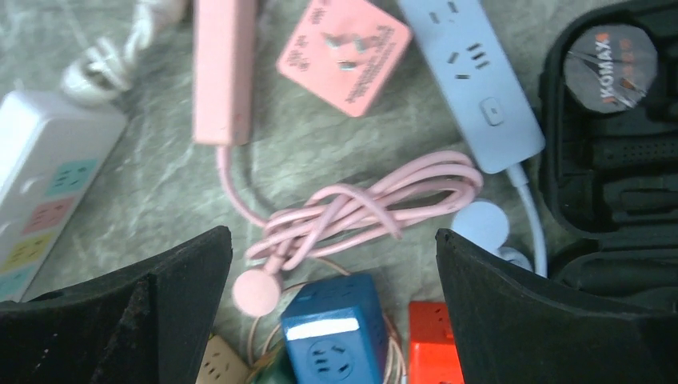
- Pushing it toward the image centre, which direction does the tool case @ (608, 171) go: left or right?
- left
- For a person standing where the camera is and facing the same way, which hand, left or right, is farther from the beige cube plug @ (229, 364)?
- right
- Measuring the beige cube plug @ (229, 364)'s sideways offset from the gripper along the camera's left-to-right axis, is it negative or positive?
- negative
